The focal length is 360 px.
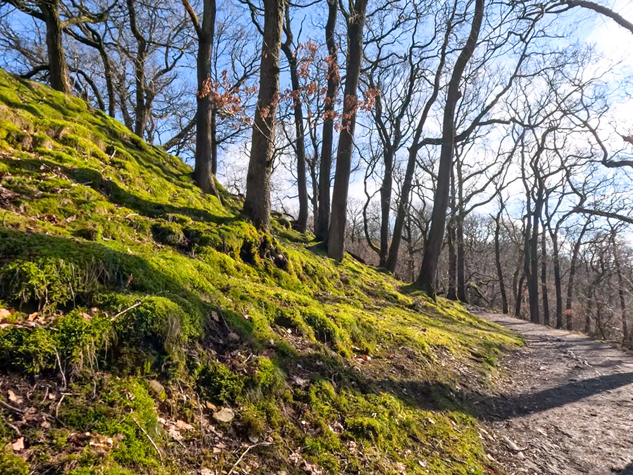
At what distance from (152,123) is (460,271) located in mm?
19428

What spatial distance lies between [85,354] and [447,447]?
10.7 feet

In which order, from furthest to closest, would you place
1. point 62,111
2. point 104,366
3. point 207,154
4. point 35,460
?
point 207,154 > point 62,111 > point 104,366 > point 35,460

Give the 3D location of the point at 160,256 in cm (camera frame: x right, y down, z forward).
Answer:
(-177, 22, 404)

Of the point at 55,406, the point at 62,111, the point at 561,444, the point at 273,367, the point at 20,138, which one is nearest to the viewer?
the point at 55,406

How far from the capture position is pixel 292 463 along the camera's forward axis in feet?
8.41

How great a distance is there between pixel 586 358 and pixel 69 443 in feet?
36.1

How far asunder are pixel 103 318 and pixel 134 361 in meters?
0.39

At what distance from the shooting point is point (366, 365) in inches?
177

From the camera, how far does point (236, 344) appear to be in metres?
3.40

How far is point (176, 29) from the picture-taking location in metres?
15.0

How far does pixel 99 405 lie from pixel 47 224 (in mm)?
2346

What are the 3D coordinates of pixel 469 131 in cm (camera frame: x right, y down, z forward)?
(564, -391, 1316)

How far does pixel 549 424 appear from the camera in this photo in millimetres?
4664

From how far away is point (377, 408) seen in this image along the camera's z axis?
357 cm

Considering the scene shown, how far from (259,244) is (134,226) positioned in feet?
6.67

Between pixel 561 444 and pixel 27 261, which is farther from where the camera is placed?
pixel 561 444

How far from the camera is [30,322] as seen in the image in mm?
2320

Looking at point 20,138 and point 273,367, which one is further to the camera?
point 20,138

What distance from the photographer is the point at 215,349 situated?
3.21 m

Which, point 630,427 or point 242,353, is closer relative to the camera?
point 242,353

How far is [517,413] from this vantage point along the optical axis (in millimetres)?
4840

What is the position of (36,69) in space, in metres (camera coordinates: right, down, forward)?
(-6.86, -4.11, 8.73)
